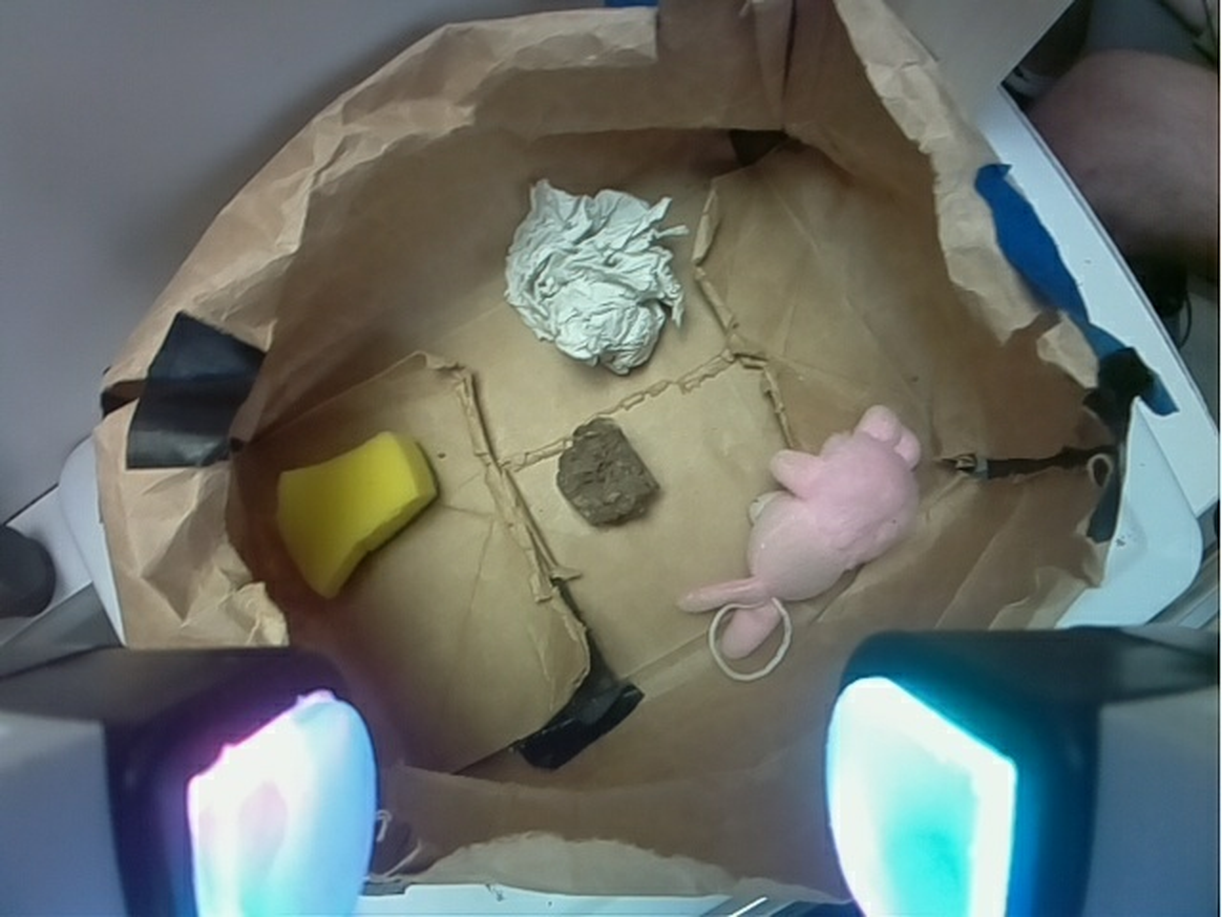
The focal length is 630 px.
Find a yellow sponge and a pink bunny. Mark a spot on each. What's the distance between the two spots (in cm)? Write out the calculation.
Yellow sponge: pixel (352, 509), depth ≈ 21.8 cm
Pink bunny: pixel (835, 512), depth ≈ 20.4 cm
Offset in the image plane ≈ 16.2 cm
Depth offset = 21.8 - 20.4 = 1.4 cm
Distance = sqrt(offset in the image plane^2 + depth offset^2) = sqrt(16.2^2 + 1.4^2) = 16.3 cm
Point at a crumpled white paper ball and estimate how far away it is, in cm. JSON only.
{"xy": [596, 272], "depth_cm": 21.5}
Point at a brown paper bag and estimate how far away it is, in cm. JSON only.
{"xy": [382, 213], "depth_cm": 21.3}
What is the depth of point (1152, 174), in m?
0.322
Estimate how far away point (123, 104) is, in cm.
14.6
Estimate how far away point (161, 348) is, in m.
0.145
